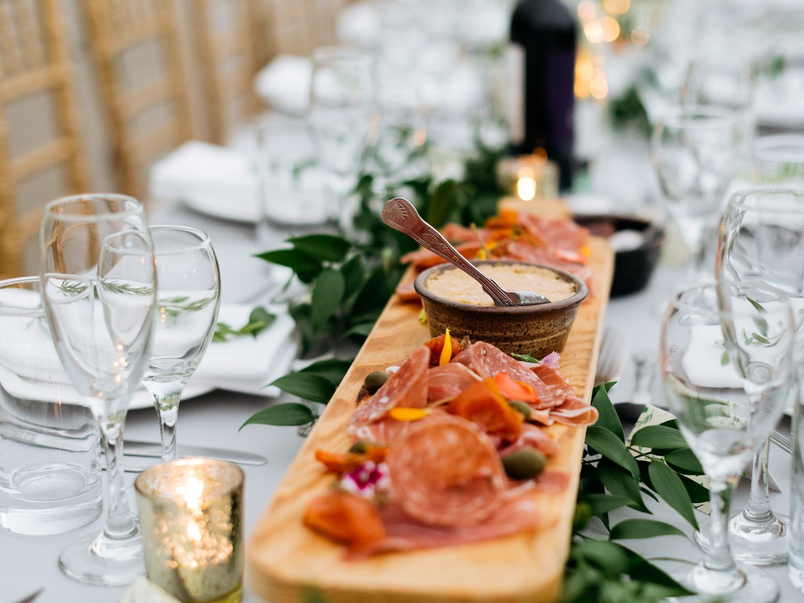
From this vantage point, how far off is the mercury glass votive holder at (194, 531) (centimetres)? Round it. 81 cm
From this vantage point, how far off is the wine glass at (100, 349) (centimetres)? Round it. 83 cm
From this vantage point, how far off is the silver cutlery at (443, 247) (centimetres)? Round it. 100 cm
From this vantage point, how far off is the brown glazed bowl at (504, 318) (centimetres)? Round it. 96 cm
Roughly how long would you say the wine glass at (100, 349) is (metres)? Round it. 0.22 m
